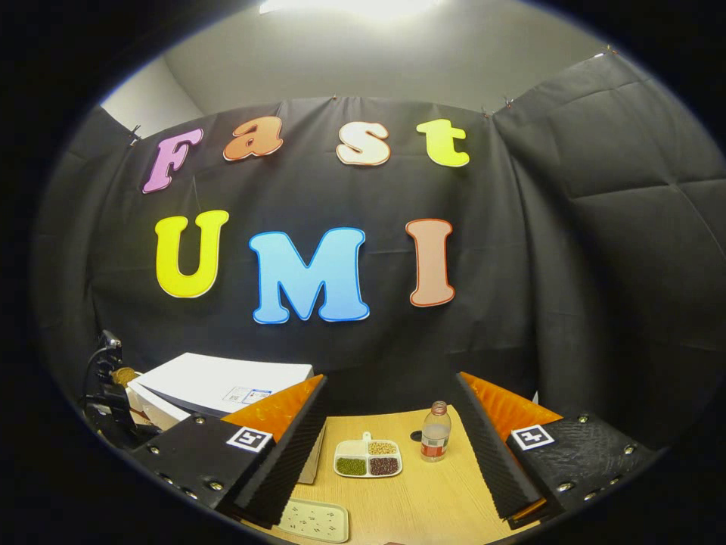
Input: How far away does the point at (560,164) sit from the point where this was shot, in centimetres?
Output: 46.5 centimetres
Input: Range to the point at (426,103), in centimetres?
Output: 77.0 centimetres
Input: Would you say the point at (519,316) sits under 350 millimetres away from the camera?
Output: Nope
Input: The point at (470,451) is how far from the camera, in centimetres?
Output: 38.1 centimetres
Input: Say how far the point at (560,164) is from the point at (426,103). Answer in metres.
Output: 0.636 metres
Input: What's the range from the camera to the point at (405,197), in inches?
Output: 28.8 inches
